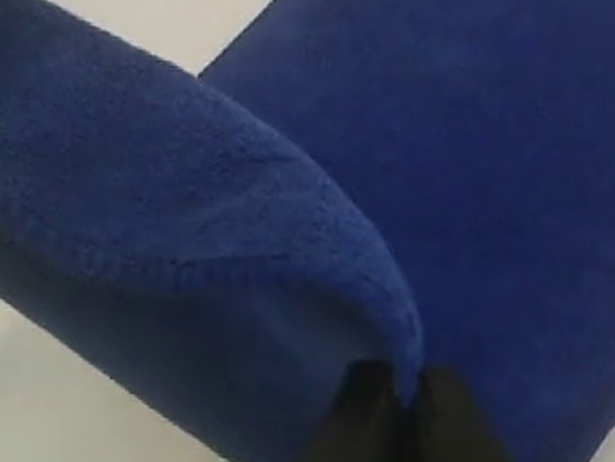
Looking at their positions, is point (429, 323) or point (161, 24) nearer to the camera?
point (429, 323)

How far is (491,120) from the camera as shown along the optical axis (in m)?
0.479

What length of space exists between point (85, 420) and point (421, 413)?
1.275 feet

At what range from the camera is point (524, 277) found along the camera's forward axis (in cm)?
44.6

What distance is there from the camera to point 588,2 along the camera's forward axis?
50.0cm

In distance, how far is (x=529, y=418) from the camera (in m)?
0.425

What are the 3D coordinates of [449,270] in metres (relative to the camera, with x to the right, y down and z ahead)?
(0.071, 0.020, 0.451)

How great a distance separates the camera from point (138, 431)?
457 mm

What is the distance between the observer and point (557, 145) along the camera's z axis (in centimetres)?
47.0

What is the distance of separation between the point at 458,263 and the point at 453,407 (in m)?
0.355

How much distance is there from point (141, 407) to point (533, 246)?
0.211 meters

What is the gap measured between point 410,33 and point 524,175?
108 millimetres

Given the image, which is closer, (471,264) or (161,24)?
(471,264)

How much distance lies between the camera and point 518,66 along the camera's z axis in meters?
0.489

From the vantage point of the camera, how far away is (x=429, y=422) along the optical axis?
9.8 cm

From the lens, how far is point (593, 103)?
0.476 metres

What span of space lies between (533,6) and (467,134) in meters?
0.092

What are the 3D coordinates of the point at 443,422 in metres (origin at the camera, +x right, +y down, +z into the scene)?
(0.015, 0.021, 0.098)

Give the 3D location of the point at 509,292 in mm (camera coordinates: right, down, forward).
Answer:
(101, 31, 444)

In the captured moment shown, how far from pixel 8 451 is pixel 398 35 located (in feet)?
0.969
